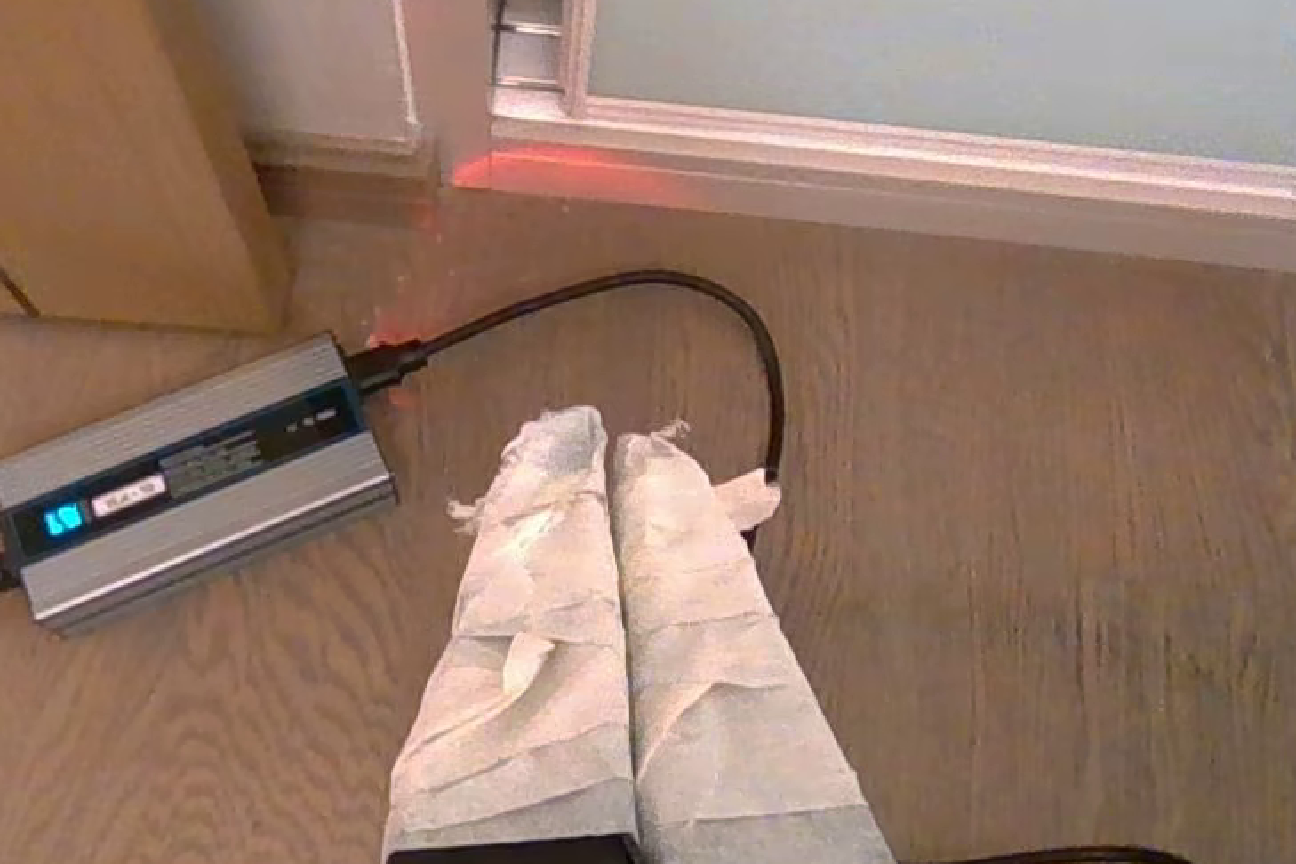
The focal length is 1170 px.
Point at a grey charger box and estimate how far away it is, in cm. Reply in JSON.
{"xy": [171, 491], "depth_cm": 70.4}
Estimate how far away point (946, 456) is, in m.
0.77
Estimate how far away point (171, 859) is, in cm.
69.9
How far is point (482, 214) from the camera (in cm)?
82.2
